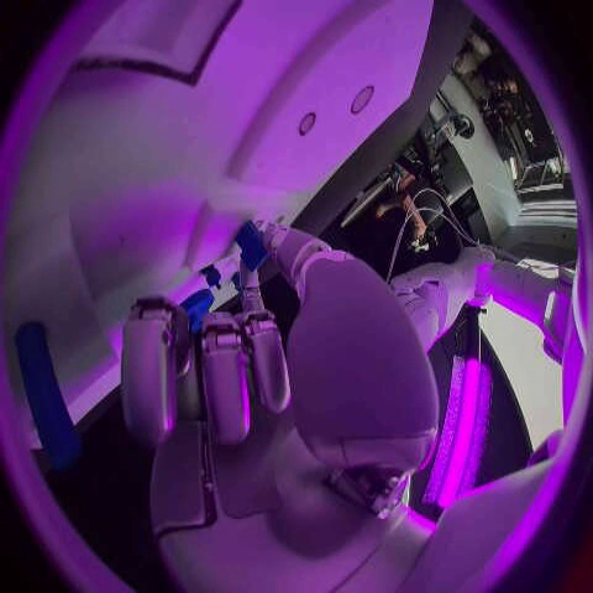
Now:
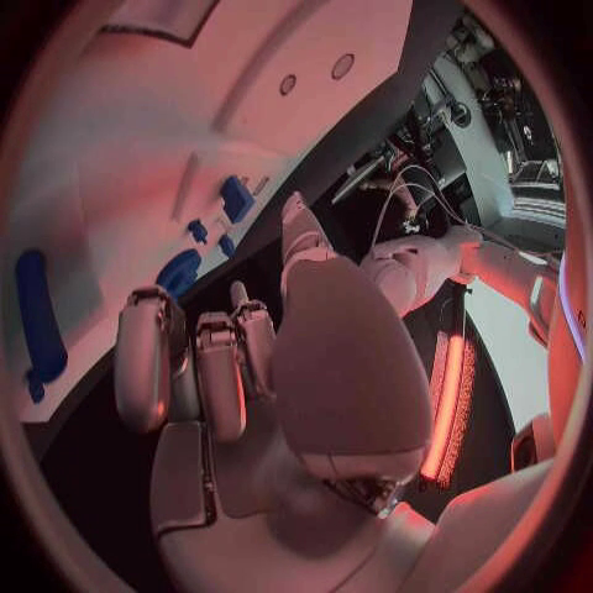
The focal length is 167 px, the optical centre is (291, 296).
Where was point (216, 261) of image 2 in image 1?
[229, 296]
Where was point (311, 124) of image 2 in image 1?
[327, 160]
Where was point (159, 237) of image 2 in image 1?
[171, 285]
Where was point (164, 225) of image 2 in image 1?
[176, 273]
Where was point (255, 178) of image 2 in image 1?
[269, 219]
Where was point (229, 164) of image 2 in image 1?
[243, 210]
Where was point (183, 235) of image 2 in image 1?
[196, 279]
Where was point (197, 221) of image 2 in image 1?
[210, 267]
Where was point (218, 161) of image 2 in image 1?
[231, 208]
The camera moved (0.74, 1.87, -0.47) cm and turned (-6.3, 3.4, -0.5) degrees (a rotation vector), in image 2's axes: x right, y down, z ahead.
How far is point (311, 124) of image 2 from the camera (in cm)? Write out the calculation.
Match in image 1: (327, 160)
Lens distortion: too large to triangulate
Estimated depth ≈ 12.9 cm
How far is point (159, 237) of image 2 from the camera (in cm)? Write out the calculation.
Match in image 1: (171, 285)
Lens distortion: too large to triangulate
Estimated depth ≈ 11.0 cm
